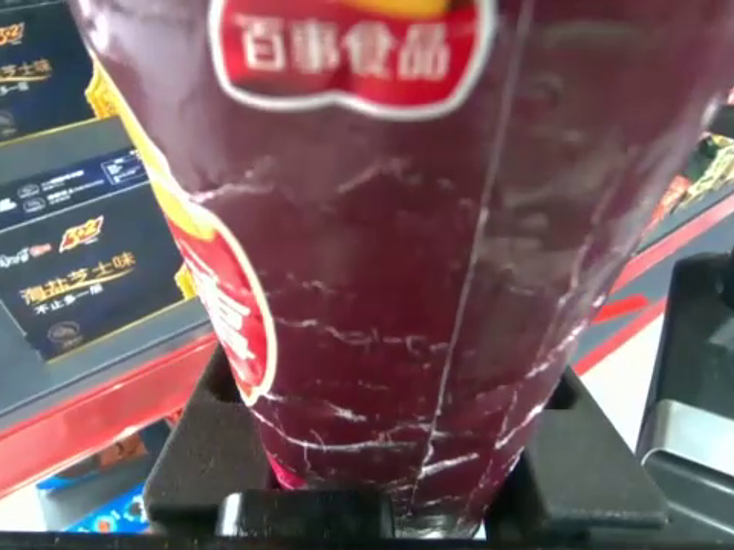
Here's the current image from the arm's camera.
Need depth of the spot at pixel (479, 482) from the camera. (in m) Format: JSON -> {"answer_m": 0.074}
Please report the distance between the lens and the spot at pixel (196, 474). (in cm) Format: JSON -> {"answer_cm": 6.9}
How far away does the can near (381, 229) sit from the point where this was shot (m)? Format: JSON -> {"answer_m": 0.041}
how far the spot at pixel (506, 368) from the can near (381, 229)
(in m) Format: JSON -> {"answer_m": 0.024}
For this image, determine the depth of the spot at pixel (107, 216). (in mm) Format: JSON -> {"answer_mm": 263}
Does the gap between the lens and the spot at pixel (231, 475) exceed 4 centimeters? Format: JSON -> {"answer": true}
